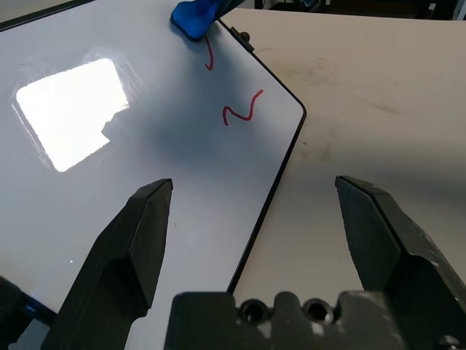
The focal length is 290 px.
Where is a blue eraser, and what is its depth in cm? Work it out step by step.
Position in the image: (193, 17)
Edge pixels: (171, 20), (214, 20)
Span in pixels = 214 − 171 = 43 px
Actual span ≈ 3.8 cm
Distance from the camera = focal length × actual span ÷ span in pixels = 290 × 3.8 ÷ 43 = 25.6 cm
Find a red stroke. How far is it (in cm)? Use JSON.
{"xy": [227, 109], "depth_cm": 24.7}
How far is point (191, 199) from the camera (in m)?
0.188
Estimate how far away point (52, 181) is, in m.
0.141
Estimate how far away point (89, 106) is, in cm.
17.2
